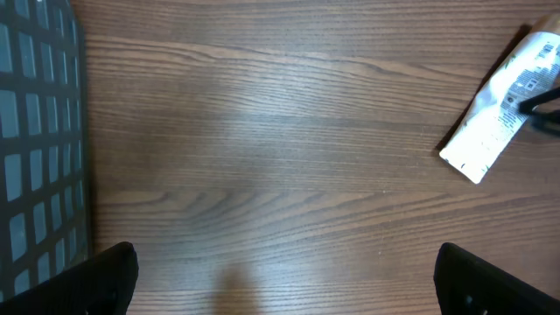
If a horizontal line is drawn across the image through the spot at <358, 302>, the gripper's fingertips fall above it.
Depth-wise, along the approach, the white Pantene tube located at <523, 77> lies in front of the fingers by 28.4 centimetres.
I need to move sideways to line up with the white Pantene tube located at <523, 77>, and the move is 29.8 centimetres right.
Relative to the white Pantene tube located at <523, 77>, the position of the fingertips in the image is lower.
